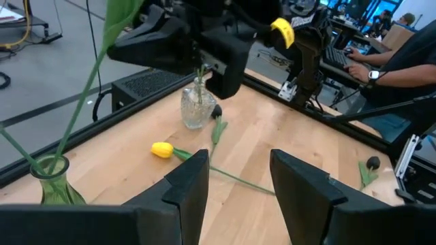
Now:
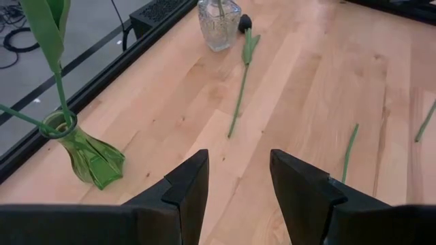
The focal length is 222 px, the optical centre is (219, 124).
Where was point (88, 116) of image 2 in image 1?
hidden
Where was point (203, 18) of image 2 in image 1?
[185, 101]
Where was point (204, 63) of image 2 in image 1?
[178, 137]
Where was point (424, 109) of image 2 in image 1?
hidden
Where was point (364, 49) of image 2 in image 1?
[306, 147]
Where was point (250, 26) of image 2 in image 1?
[220, 114]
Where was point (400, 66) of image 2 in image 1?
[332, 164]
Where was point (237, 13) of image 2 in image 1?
[213, 103]
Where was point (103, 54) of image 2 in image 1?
[70, 110]
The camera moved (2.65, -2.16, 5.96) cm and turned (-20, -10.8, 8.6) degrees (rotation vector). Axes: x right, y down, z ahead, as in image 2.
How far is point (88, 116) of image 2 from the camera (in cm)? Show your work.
Same point in image 1: hidden, so can't triangulate
Estimated depth ≈ 38.2 cm
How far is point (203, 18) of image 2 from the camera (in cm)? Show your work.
Same point in image 1: (185, 101)
Lens distortion: small
Corrected for the turn = (185, 101) rotated by (20, 10.8, -8.6) degrees = (217, 20)
Disparity in x = 217 − 203 = 14 px
Pixels from centre = 217 − 219 = -2 px
Depth = (focal length × move right − pixels from centre × move ahead) ÷ disparity = (222 × 2.65 − (-2) × 5.96) ÷ 14 = (588.3 − (-11.92)) ÷ 14 = 600.22 ÷ 14 = 42.9 cm
